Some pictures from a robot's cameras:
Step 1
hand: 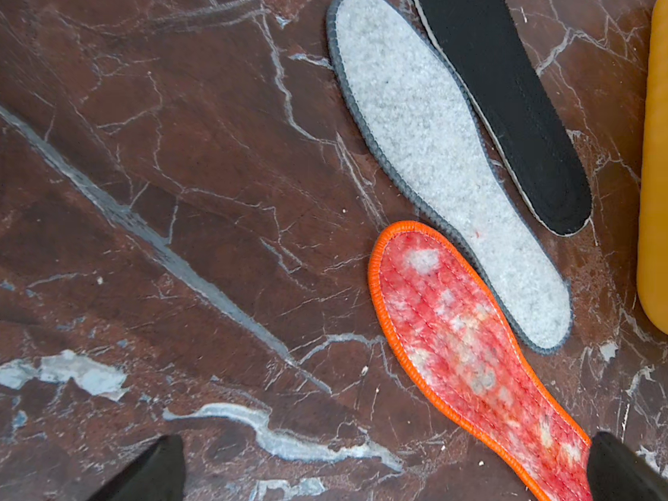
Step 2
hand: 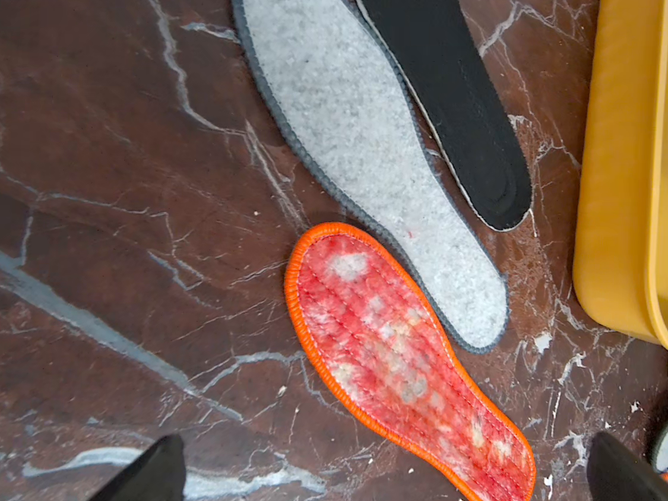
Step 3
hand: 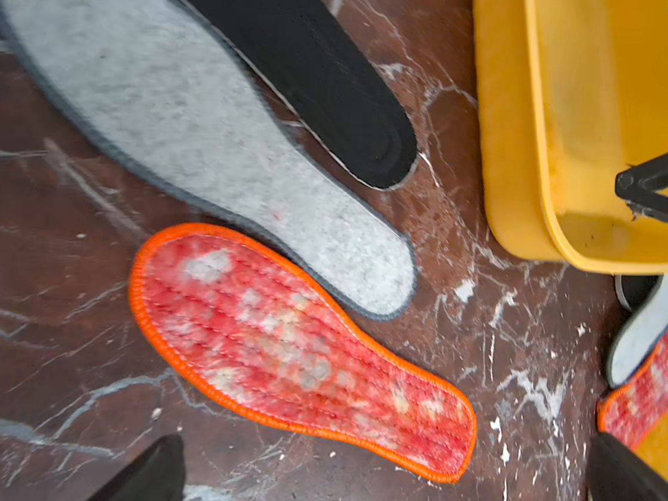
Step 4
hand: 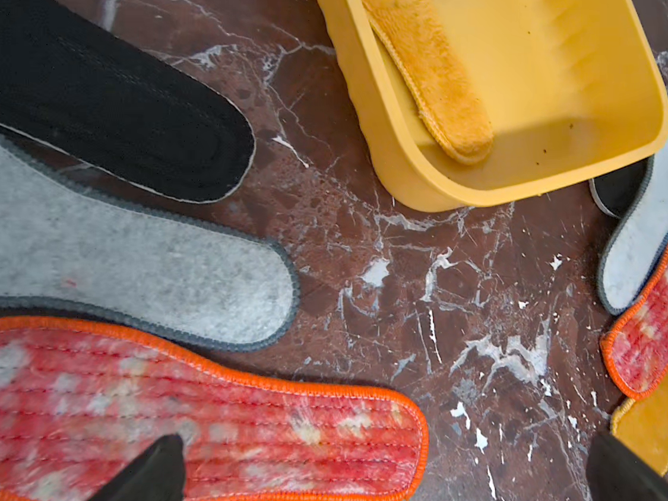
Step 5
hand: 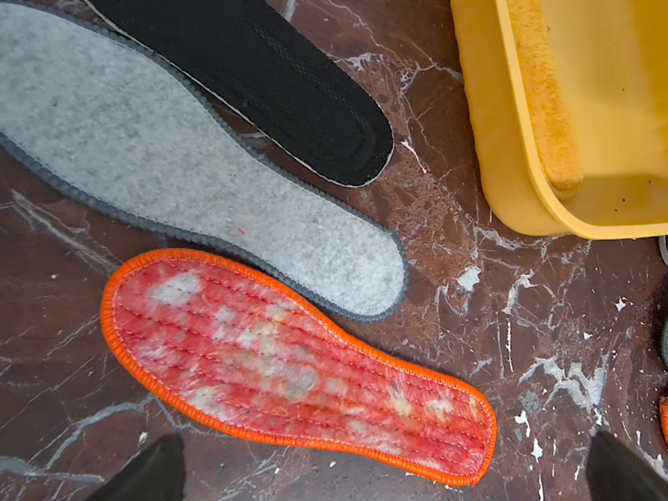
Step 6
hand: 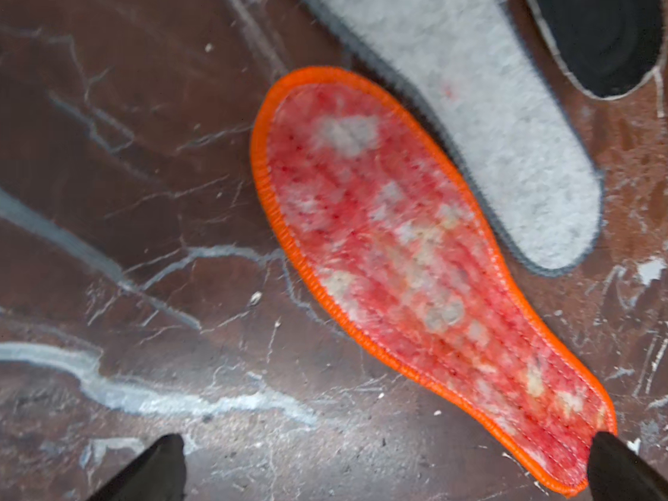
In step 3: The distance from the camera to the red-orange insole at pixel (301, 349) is 23.0 centimeters.
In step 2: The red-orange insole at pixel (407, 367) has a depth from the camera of 23.4 centimeters.
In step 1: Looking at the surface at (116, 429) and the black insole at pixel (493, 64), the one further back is the black insole at pixel (493, 64).
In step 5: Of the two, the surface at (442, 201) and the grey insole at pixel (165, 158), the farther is the surface at (442, 201).
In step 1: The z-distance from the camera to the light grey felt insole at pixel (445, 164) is 24.6 centimeters.
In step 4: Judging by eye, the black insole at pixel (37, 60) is 22.0 centimeters from the camera.
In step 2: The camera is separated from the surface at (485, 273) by 26.5 centimeters.
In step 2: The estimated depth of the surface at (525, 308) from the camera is 29.0 centimeters.
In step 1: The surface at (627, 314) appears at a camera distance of 30.2 centimeters.
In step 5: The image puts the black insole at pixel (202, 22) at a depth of 23.8 centimeters.
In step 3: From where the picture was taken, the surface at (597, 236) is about 37.9 centimeters away.
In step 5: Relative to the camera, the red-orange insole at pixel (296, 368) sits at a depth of 22.9 centimeters.
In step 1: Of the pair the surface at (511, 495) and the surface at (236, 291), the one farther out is the surface at (511, 495).
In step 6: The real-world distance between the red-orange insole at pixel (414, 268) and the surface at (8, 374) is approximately 13.9 centimeters.
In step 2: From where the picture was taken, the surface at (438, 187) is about 24.6 centimeters away.
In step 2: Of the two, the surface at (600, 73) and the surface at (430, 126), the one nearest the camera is the surface at (430, 126).
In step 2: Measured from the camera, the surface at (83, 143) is 17.4 centimeters away.
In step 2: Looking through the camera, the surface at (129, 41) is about 18.1 centimeters away.
